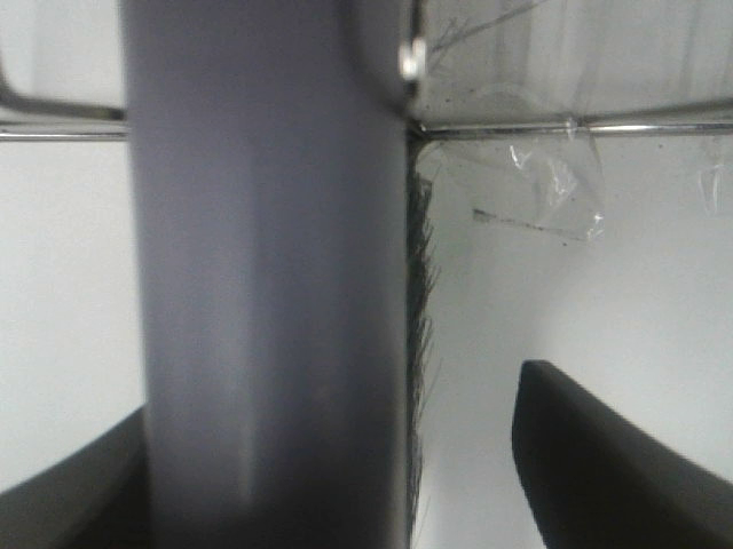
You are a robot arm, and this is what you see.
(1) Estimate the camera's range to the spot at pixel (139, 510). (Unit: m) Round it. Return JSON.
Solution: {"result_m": 0.07}
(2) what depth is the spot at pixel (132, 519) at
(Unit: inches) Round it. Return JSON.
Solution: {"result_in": 3}
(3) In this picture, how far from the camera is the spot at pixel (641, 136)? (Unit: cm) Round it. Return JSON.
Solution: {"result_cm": 14}
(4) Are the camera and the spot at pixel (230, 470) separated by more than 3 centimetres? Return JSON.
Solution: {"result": true}
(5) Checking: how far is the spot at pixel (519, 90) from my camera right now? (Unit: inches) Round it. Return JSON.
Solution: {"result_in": 6}
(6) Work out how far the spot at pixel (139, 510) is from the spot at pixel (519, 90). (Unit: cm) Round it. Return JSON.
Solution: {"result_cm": 12}
